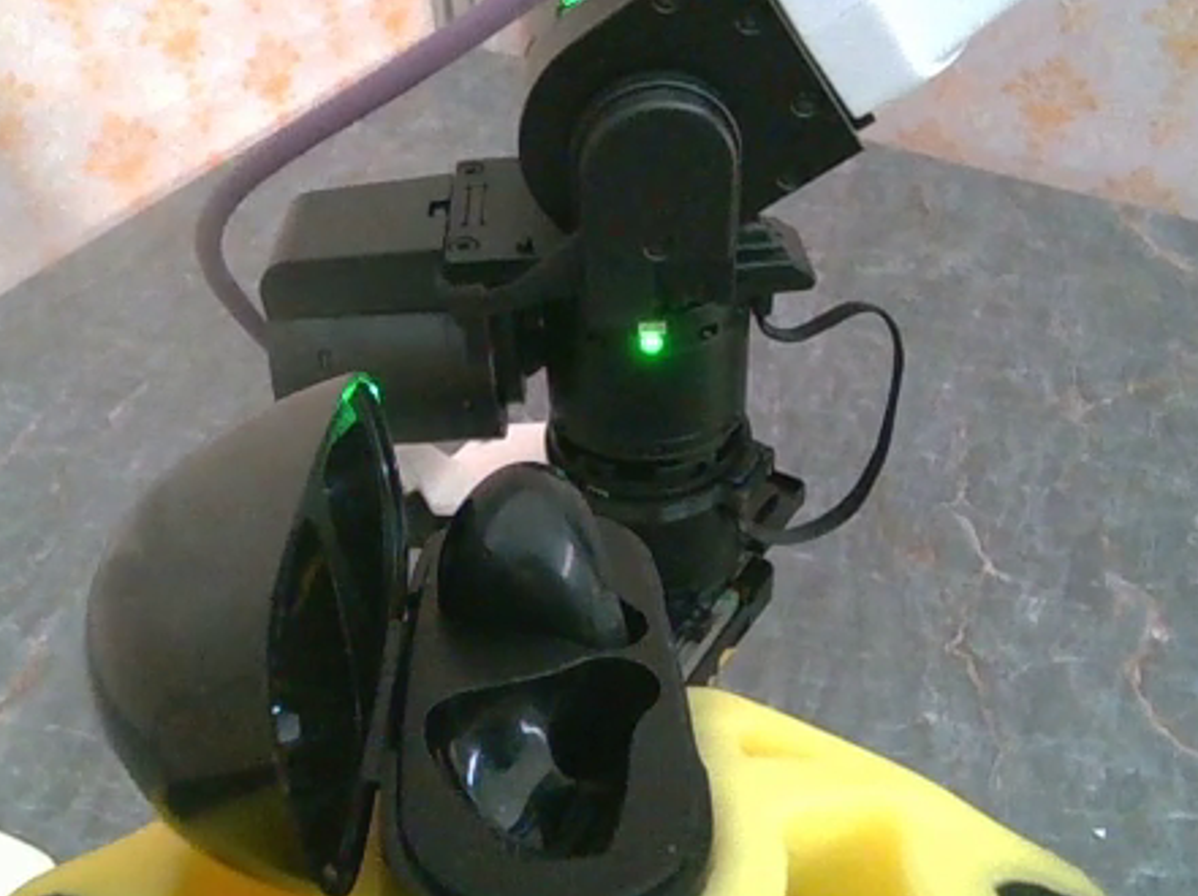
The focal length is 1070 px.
<question>Suppose the image is mirrored so that its left and right trade places. Is the small black charging case at (281, 680) then on the right or left side?
A: left
B: right</question>
<answer>B</answer>
<question>Would someone be mistaken to describe the black earbud at (522, 563) as smaller than the small black charging case at (281, 680)?
A: yes
B: no</question>
<answer>B</answer>
<question>To move the small black charging case at (281, 680) to the centre of the picture, should it be slid right or left?
A: right
B: left</question>
<answer>A</answer>
<question>If the black earbud at (522, 563) were set centered on the small black charging case at (281, 680), would some of the small black charging case at (281, 680) still show around it when seen from above?
A: yes
B: no</question>
<answer>A</answer>
